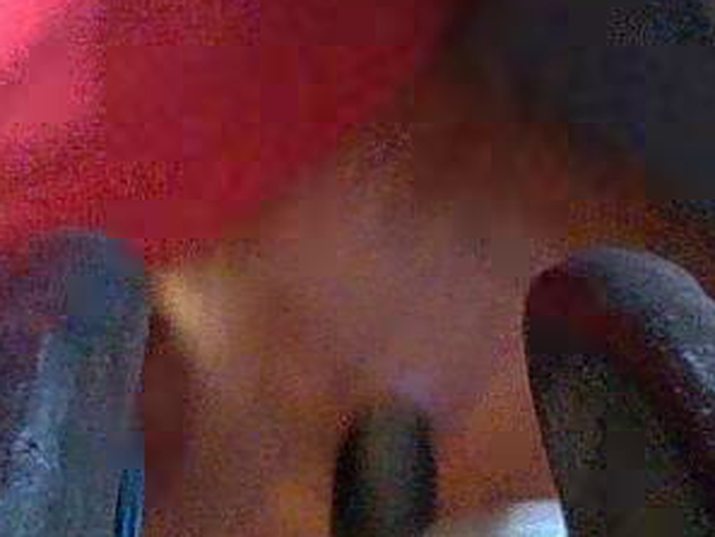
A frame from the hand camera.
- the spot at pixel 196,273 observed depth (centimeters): 66.6
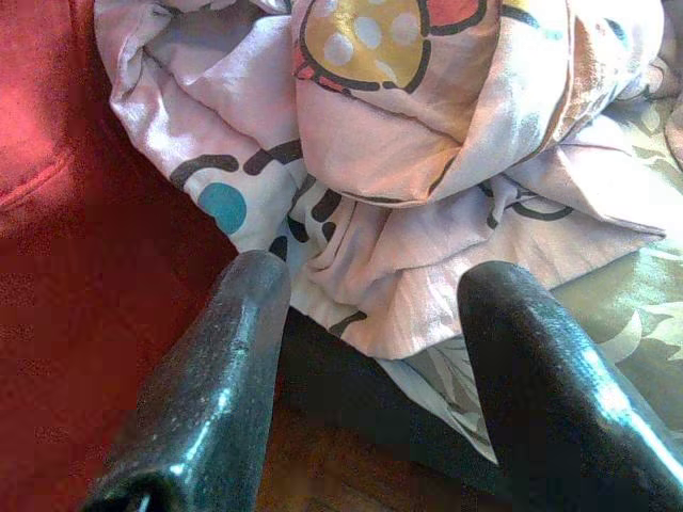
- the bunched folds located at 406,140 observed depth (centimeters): 18.8
